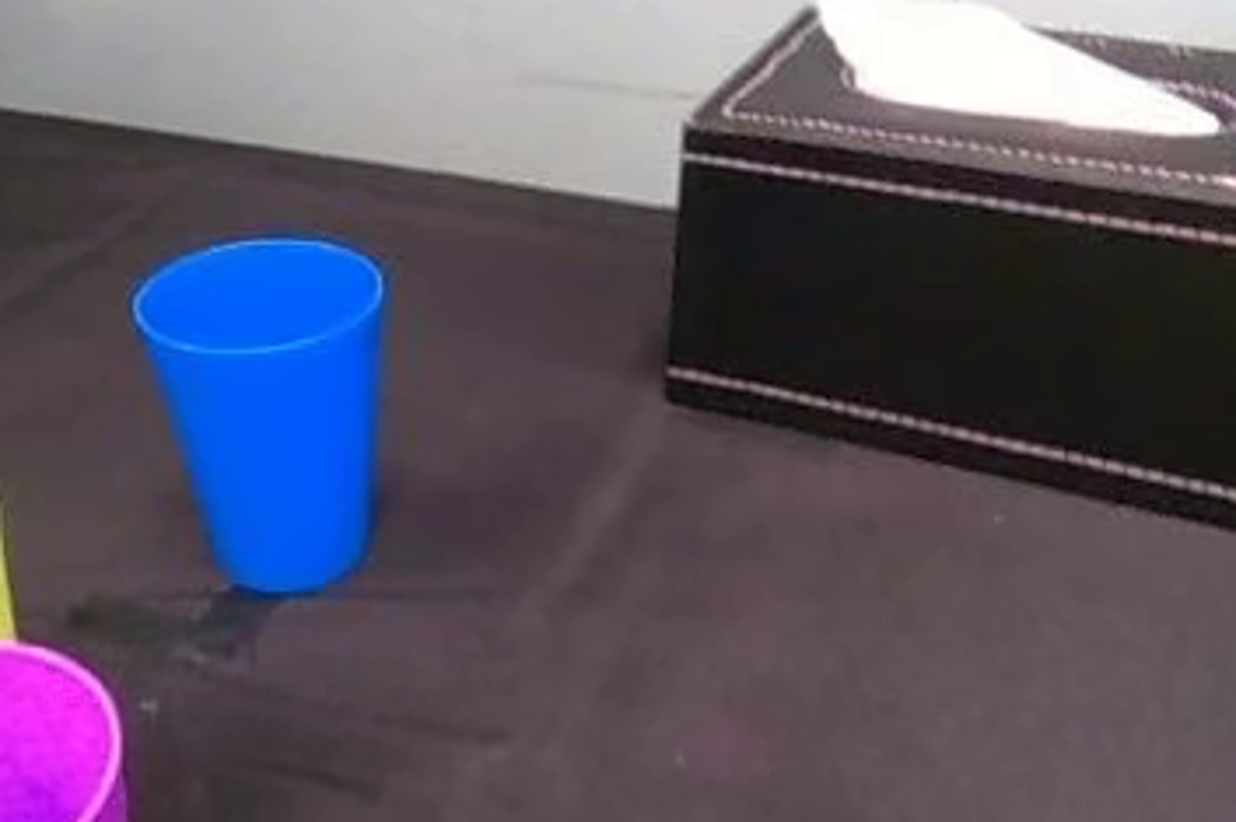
the blue cup at column 246, row 323 size along longest axis: 0.096 m
distance from camera to the blue cup at column 246, row 323: 0.389 m
the blue cup at column 246, row 323 width estimate: 0.052 m
